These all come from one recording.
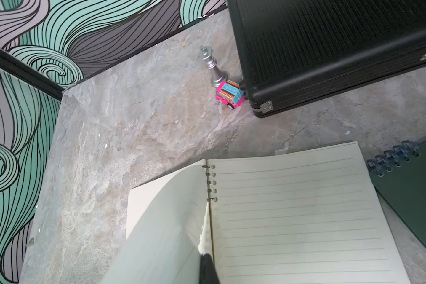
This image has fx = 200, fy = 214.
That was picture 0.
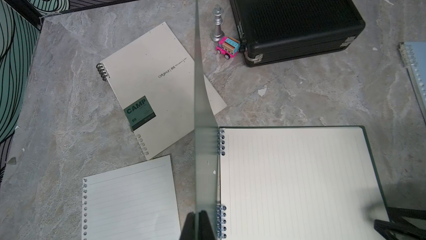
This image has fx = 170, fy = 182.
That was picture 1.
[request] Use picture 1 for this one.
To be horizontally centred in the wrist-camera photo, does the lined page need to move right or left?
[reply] right
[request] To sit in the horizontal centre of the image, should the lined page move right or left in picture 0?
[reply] left
